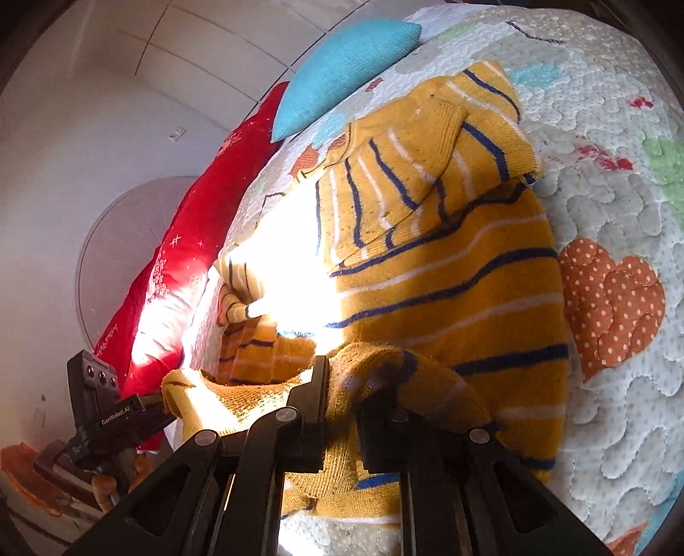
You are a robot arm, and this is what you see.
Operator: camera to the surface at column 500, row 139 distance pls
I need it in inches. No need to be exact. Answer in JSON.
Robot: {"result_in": 4}
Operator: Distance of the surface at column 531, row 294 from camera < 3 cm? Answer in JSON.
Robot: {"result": false}
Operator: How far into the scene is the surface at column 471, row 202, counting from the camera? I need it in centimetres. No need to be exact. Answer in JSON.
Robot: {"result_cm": 12}
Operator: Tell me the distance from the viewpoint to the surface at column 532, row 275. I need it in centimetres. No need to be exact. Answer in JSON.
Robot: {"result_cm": 8}
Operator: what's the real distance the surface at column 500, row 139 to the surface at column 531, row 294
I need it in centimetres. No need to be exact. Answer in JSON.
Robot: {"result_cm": 9}
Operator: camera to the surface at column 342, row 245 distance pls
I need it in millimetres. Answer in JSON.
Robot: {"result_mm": 190}
